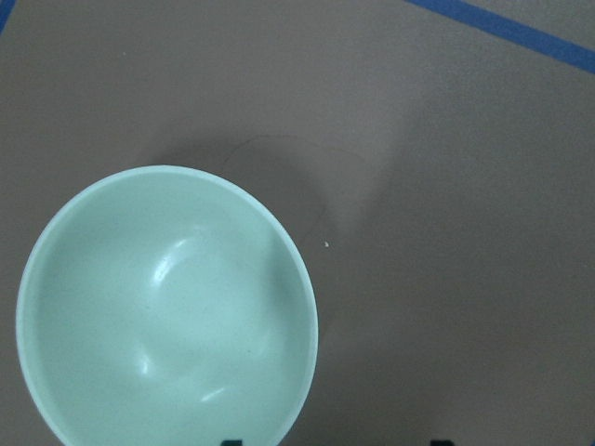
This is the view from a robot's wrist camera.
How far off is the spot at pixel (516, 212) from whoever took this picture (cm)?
Approximately 20.8 cm
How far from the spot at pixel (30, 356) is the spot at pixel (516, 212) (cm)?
Approximately 23.2 cm
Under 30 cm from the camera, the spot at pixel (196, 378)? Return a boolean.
True
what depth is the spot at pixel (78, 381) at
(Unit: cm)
Approximately 19.8 cm
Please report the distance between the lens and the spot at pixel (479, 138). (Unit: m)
Approximately 0.211 m
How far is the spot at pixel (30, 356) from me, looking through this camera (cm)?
Approximately 18.5 cm
